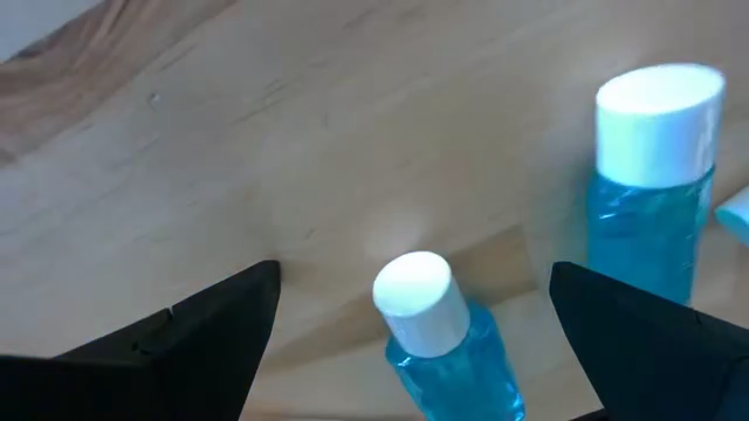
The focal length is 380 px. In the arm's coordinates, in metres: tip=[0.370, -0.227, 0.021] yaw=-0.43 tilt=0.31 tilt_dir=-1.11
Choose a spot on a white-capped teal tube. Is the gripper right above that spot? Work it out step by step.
White-capped teal tube: pixel (442, 337)
Going straight down, the gripper lands at: (412, 279)
Error right in the picture ≈ 0.003 m
Error up in the picture ≈ -0.007 m
Picture right, in the arm's axes = (cos(yaw), sin(yaw)) = (cos(-0.43), sin(-0.43)) = (0.909, -0.417)
Picture up, in the arm's axes = (-sin(yaw), cos(yaw)) = (0.417, 0.909)
Move = error right * picture right + error up * picture up = 0.003 * (0.909, -0.417) + (-0.007) * (0.417, 0.909) = (0.000, -0.008) m
New position = tip + move = (0.370, -0.227) + (0.000, -0.008) = (0.370, -0.235) m
Length of the move = sqrt(0.000^2 + (-0.008)^2) = 0.008 m
Lined up (within 0.02 m)? 0.008 < 0.02, so yes
